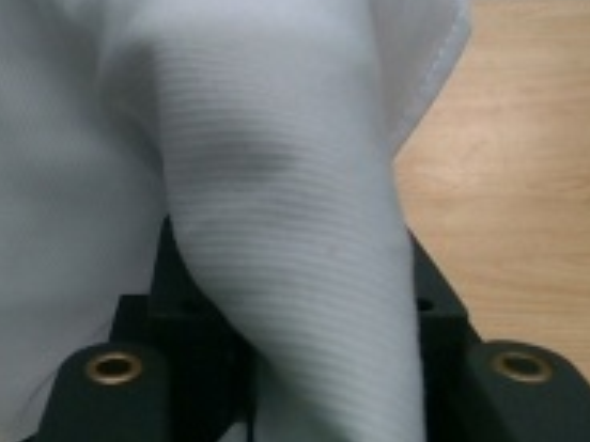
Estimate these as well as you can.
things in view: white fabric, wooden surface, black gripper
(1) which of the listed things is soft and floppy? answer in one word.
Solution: fabric
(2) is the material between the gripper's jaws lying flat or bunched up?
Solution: bunched up in a fold
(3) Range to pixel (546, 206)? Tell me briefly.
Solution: Roughly 34.8 cm.
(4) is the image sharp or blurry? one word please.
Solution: blurry
